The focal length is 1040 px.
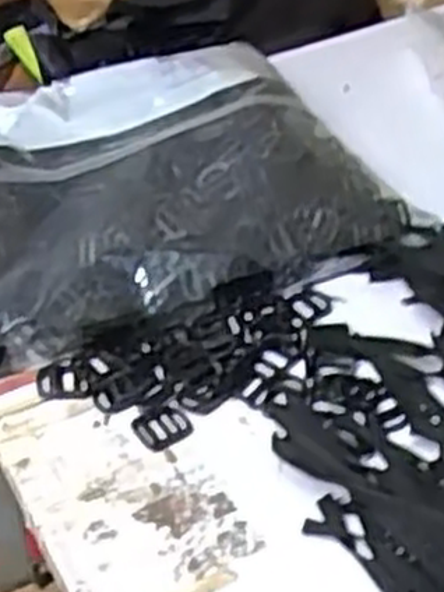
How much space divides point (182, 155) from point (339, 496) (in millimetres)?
281

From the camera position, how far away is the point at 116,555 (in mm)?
575

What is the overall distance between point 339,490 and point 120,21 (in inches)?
28.13

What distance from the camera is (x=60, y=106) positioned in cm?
77.0

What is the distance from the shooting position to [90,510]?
594 mm

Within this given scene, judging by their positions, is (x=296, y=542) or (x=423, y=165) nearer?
(x=296, y=542)

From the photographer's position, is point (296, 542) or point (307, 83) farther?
point (307, 83)

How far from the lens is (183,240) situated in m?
0.696

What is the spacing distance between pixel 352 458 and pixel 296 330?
0.119 m

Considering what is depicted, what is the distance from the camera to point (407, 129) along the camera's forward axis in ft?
3.004

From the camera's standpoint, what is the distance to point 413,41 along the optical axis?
3.094 ft

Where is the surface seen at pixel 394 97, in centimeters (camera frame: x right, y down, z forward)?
(14.9, -17.3, 91.9)

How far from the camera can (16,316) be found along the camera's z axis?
2.184ft

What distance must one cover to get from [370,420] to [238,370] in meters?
0.090

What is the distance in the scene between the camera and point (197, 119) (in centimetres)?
76.7

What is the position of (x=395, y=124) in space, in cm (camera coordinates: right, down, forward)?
(15.0, -14.8, 91.7)

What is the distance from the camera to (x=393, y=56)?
0.940 meters

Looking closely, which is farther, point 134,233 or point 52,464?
point 134,233

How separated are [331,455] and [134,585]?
135 millimetres

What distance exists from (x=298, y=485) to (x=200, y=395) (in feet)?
0.288

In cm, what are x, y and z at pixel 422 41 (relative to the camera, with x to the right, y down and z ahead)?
(17.6, -22.4, 93.5)

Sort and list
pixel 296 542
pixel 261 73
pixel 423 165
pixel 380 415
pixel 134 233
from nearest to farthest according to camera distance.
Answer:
pixel 296 542 < pixel 380 415 < pixel 134 233 < pixel 261 73 < pixel 423 165

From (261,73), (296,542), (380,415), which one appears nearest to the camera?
(296,542)
